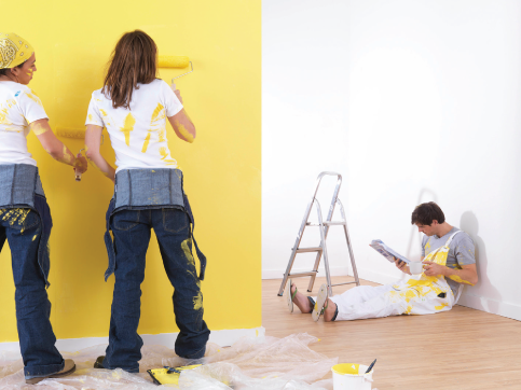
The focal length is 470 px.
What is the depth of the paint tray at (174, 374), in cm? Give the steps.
Edge pixels: (147, 369), (198, 366)
Physical size ≈ 19.4 cm
Apparent size = √((198 − 147)² + (369 − 366)²) = 51 px
Distance = focal length × physical size ÷ apparent size = 470 × 19.4 ÷ 51 = 178.8 cm
